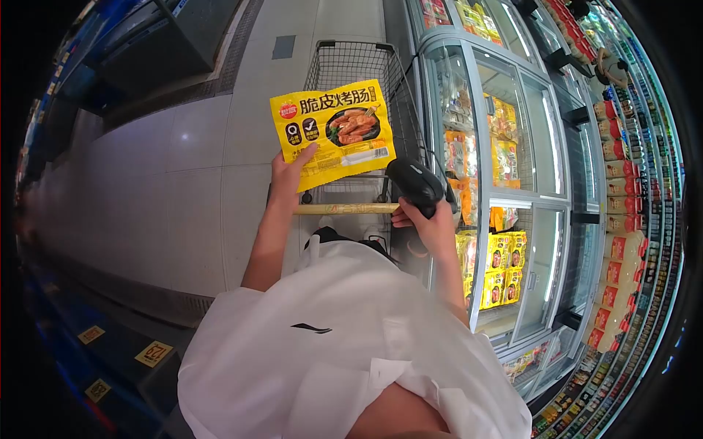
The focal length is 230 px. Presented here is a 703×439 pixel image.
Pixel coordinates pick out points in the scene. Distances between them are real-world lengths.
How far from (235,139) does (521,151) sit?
80.27 inches

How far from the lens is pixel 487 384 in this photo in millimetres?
173

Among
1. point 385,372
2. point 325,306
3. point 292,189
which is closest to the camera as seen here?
point 385,372

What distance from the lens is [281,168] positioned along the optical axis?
0.35 meters

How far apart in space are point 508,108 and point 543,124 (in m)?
0.31

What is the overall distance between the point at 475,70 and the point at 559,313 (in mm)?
1376

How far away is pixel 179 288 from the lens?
1.40 meters

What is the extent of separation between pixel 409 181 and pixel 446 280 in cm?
16.8

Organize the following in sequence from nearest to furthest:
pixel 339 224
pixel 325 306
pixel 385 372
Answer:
pixel 385 372, pixel 325 306, pixel 339 224

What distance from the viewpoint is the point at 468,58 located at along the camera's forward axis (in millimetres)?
701

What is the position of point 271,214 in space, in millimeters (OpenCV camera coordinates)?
(-144, -4, 353)

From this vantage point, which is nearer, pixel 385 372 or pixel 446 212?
pixel 385 372

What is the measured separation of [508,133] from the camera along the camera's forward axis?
110.5 cm

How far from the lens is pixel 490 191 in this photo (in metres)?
0.73

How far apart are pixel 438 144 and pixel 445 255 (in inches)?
27.66

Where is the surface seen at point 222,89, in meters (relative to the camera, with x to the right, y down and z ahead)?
(-1.160, -1.090, 1.419)

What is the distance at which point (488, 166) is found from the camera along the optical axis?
2.415 feet

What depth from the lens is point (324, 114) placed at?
363mm

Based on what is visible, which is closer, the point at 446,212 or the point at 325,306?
the point at 325,306

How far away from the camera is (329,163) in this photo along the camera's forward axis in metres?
0.39

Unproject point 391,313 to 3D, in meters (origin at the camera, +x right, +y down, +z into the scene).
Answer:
(0.047, 0.134, 0.291)

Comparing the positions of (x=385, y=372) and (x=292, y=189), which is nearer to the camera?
(x=385, y=372)

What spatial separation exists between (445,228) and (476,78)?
797mm
